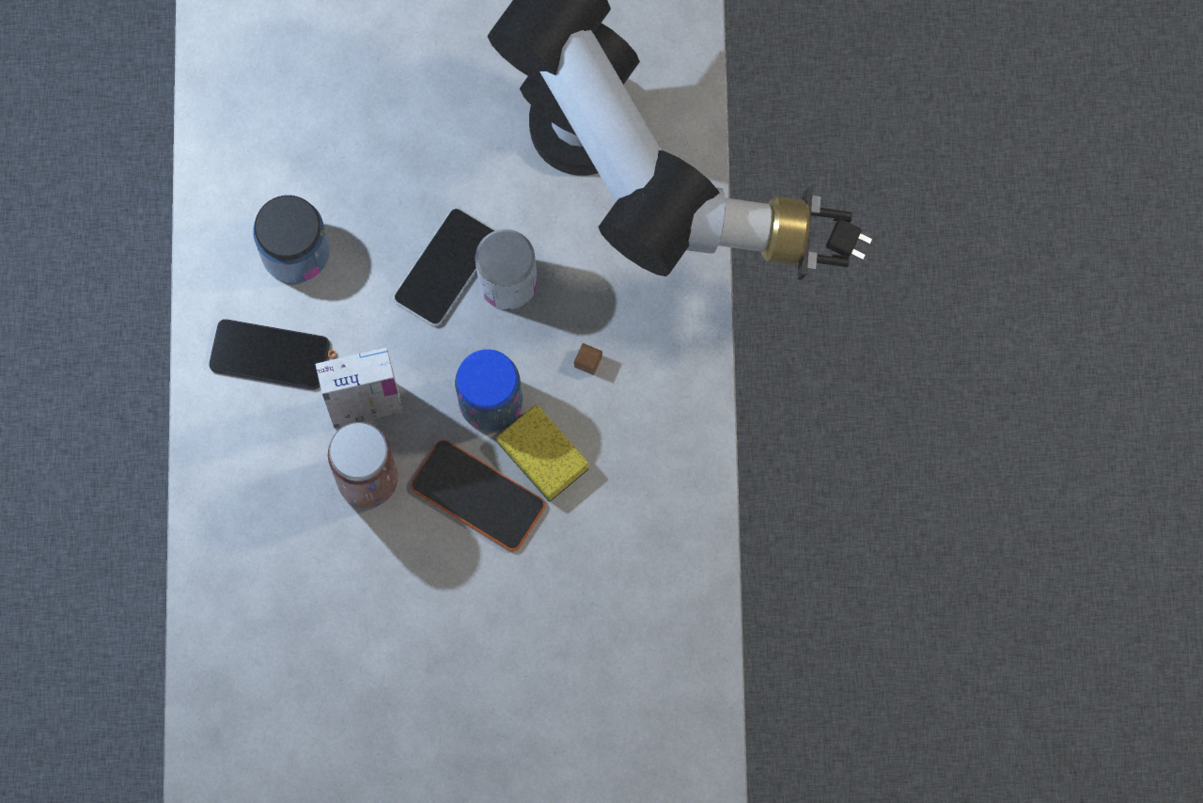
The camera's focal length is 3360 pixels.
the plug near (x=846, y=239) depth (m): 4.03
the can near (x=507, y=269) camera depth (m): 4.15
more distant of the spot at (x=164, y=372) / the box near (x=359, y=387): spot at (x=164, y=372)
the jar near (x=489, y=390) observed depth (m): 4.10
